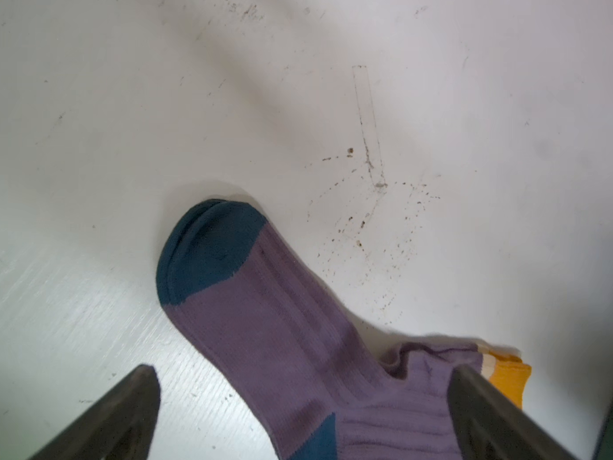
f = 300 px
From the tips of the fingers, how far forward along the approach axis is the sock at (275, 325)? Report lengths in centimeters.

7.7

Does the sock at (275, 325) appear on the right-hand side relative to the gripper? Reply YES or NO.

NO

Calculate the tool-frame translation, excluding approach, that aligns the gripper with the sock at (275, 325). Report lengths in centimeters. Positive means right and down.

[-1.7, 5.5]

